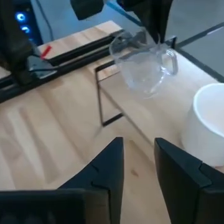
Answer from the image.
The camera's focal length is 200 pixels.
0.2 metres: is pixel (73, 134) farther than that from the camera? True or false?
True
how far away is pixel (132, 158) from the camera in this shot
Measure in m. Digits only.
0.457
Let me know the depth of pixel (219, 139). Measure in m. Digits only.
0.221
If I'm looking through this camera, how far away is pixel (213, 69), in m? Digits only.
1.965
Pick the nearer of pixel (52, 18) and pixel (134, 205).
pixel (134, 205)
